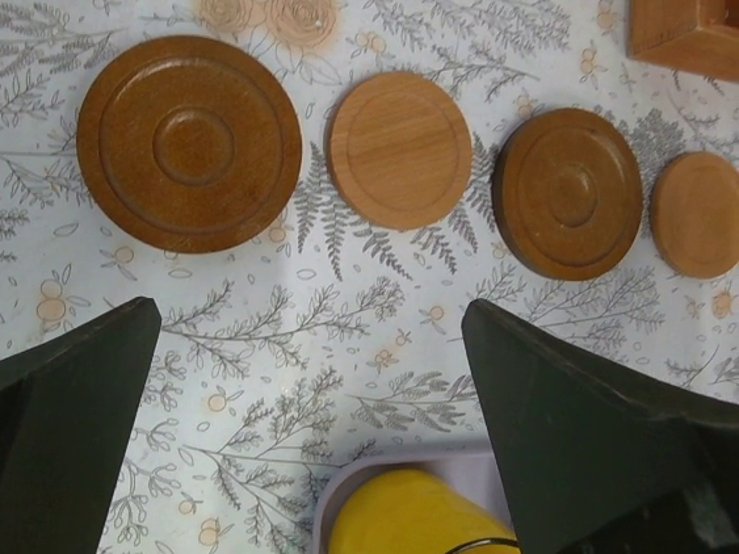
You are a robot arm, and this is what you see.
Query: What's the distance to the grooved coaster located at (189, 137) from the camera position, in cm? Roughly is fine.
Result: About 26 cm from the camera.
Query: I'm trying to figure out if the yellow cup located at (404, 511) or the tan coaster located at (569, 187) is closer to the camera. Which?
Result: The closer one is the yellow cup.
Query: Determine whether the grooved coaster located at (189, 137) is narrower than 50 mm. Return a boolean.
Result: false
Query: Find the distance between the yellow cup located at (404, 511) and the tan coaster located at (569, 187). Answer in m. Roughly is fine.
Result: About 0.22 m, straight-line.
